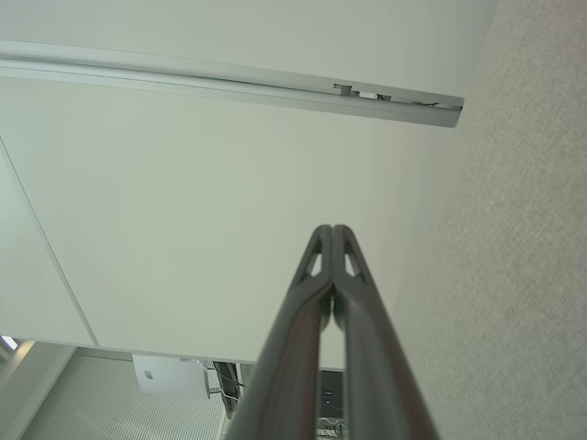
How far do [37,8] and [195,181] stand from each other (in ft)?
1.350

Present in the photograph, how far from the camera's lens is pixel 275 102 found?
65.2 cm

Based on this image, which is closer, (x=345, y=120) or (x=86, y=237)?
(x=345, y=120)

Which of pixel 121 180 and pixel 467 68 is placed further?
pixel 121 180

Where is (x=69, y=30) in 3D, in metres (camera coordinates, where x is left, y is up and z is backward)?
(0.413, 0.350, -0.627)

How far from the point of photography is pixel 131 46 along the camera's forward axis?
63.2 cm

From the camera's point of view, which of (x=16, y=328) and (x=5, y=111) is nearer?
(x=5, y=111)

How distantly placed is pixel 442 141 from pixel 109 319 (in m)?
1.134

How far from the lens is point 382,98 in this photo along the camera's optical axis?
2.078ft

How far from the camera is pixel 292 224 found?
0.831 m

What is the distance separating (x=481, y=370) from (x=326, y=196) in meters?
0.576

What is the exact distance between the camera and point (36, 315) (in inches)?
43.27

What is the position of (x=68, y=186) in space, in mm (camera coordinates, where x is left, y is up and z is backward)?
(528, 80, -821)

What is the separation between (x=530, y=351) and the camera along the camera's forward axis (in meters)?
0.177

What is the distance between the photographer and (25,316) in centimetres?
110.7

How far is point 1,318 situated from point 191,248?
73.7cm

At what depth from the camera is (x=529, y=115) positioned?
0.659ft

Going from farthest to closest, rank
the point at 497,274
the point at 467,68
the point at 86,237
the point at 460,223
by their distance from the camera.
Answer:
the point at 86,237, the point at 467,68, the point at 460,223, the point at 497,274

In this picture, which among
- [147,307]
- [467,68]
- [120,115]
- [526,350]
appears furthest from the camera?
[147,307]

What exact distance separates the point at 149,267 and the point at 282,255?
387 millimetres

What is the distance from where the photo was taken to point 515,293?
0.197m

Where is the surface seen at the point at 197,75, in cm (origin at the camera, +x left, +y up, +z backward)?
(18.3, 28.1, -64.4)

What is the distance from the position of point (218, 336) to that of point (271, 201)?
586 mm
